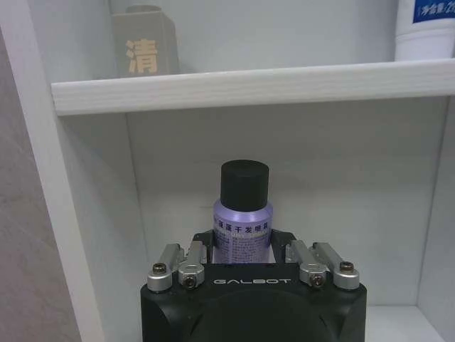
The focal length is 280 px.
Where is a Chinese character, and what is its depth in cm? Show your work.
Pixel: (143, 51)
Edges: (127, 56), (156, 56)
Apparent span = 156 - 127 = 29 px
Physical span ~ 1.7 cm
Distance from the camera = focal length * physical span / apparent span = 280 * 1.7 / 29 = 16.4 cm
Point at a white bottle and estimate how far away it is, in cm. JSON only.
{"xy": [425, 21], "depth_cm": 16.0}
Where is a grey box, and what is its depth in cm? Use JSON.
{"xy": [144, 32], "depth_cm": 15.6}
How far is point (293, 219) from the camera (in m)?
0.243
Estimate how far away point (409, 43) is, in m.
0.167
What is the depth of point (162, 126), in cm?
22.6
